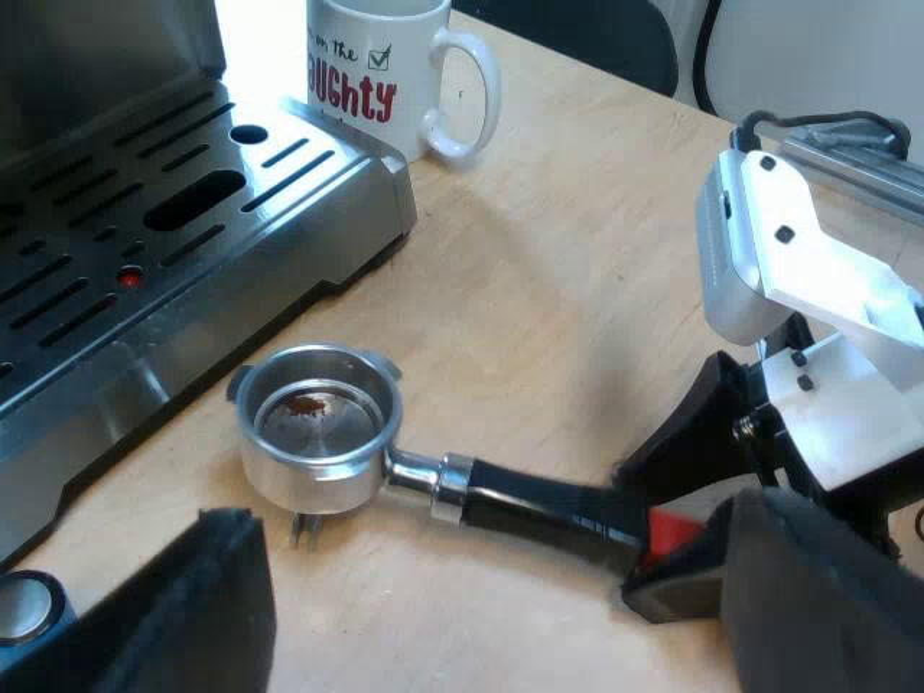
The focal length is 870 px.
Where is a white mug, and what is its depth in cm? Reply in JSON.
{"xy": [377, 51], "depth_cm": 47.8}
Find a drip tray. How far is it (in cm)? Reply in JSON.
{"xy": [178, 231], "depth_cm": 38.2}
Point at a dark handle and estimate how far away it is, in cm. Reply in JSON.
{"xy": [595, 523], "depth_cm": 34.2}
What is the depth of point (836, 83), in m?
1.27
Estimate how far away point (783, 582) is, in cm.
10.0
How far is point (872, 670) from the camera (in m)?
0.08
